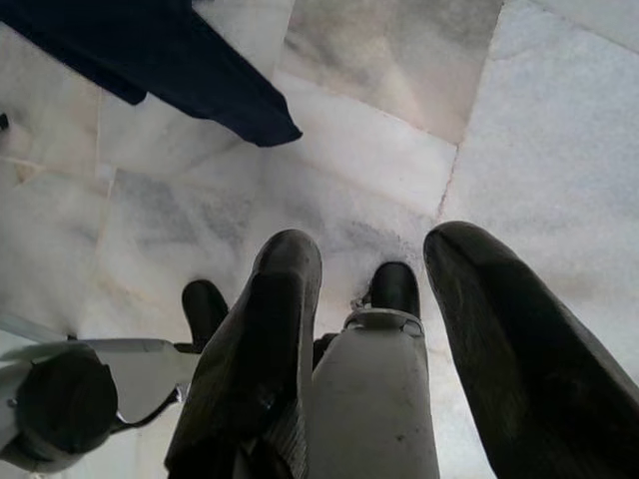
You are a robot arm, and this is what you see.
Q1. Is the separation between the spot at (469, 198) and the camera under 10 inches? True or false?
A1. false

Q2. Tell me how far into the scene the spot at (280, 199) sits, measured from the camera. Measure in inches.
A2. 25 inches

Q3. what is distance of the spot at (255, 204) to the camera
Measure in inches.
A3. 25 inches

Q4. Please tell me the depth of the spot at (610, 39) as seen from the camera. Measure in inches.
A4. 22 inches

Q5. I want to know how far the spot at (99, 398) is from the camera. Measure in inches.
A5. 13 inches

